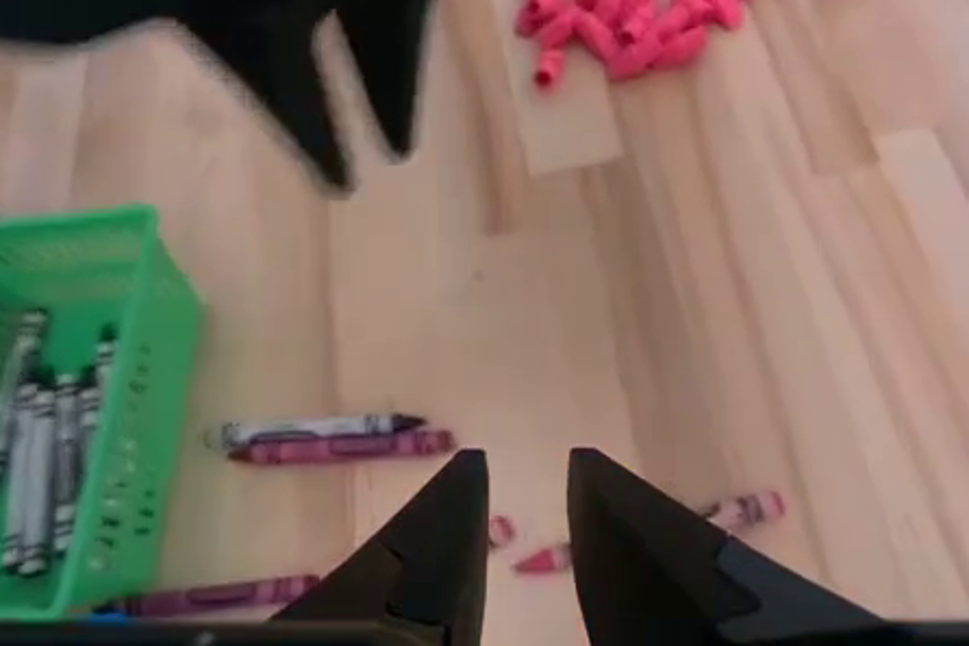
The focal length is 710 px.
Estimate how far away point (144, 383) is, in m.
0.262
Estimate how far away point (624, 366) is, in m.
0.267
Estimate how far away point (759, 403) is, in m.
0.251
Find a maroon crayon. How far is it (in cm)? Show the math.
Pixel: (420, 442)
Edge pixels: (233, 456), (452, 441)
Size in the image = sqrt((452 - 233)**2 + (456 - 441)**2) = 220 px
Real size ~ 8.8 cm
Distance from the camera = focal length * real size / size in the image = 710 * 8.8 / 220 = 28.4 cm
